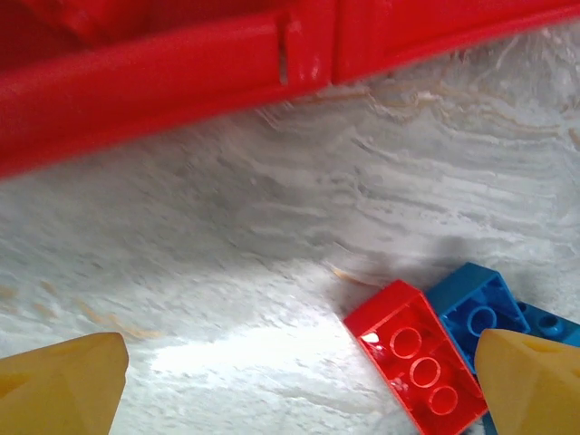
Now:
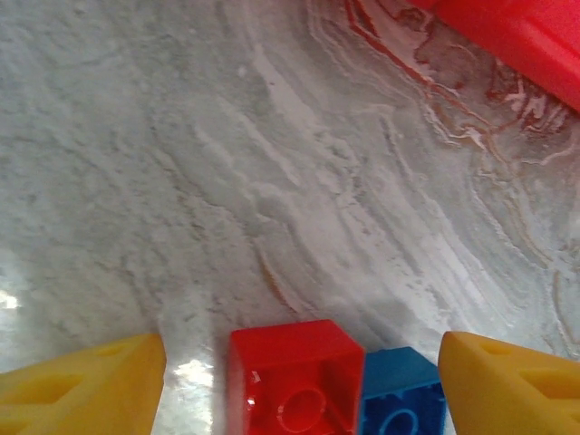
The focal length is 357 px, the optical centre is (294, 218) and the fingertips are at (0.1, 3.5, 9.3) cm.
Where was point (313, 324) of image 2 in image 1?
[388, 288]
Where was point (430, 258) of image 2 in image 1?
[448, 196]
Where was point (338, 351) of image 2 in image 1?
[407, 300]
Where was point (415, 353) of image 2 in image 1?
[471, 265]
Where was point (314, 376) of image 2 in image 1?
[402, 320]
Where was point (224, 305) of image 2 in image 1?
[329, 307]
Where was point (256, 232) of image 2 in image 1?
[320, 258]
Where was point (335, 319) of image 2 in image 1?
[404, 275]
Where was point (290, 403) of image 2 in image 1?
[397, 343]
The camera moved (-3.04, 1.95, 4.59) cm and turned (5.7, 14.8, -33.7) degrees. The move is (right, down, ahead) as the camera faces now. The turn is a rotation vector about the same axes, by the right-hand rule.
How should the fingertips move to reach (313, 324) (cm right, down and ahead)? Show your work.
Same point in image 1: (388, 288)
Lens distortion: small
With the camera's turn undone = (388, 288) rotated by (-5.7, -14.8, 33.7) degrees = (235, 337)
Disparity in x = 235 - 313 = -78 px
Pixels from centre = 235 - 294 = -59 px
Depth = (focal length * move right - pixels from centre * move ahead) / disparity = (357 * (-3.04) - (-59) * 4.59) / (-78) = (-1085.28 - (-270.81)) / (-78) = -814.47 / (-78) = 10.4 cm
Right of the camera = (x - centre x) * depth / focal length = (313 - 294) * 10.4 / 357 = 0.6 cm
Down from the camera = (y - centre y) * depth / focal length = (324 - 218) * 10.4 / 357 = 3.1 cm
Offset = (right, down, depth) - fingertips = (0.6, 3.1, 10.4) - (0.1, 3.5, 9.3) = (0.5, -0.4, 1.1) cm
Between the fingers? maybe
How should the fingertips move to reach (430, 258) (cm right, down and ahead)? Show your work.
Same point in image 1: (448, 196)
Lens distortion: small
With the camera's turn undone = (448, 196) rotated by (-5.7, -14.8, 33.7) degrees = (331, 288)
Disparity in x = 331 - 430 = -99 px
Pixels from centre = 331 - 294 = 37 px
Depth = (focal length * move right - pixels from centre * move ahead) / disparity = (357 * (-3.04) - 37 * 4.59) / (-99) = (-1085.28 - 169.83) / (-99) = -1255.11 / (-99) = 12.7 cm
Right of the camera = (x - centre x) * depth / focal length = (430 - 294) * 12.7 / 357 = 4.8 cm
Down from the camera = (y - centre y) * depth / focal length = (258 - 218) * 12.7 / 357 = 1.4 cm
Offset = (right, down, depth) - fingertips = (4.8, 1.4, 12.7) - (0.1, 3.5, 9.3) = (4.7, -2.1, 3.4) cm
Between the fingers? no
